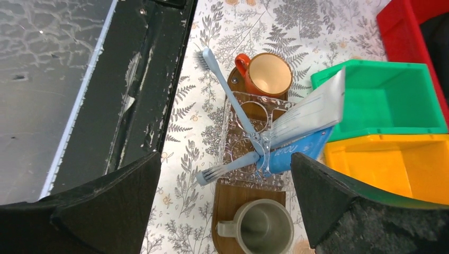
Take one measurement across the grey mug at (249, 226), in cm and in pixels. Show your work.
True span ≈ 8.7 cm
Edges: (217, 226), (293, 226)
Span in the image = 293 − 217 = 76 px
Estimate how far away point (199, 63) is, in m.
0.39
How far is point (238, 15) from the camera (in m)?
0.43
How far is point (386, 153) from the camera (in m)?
0.40
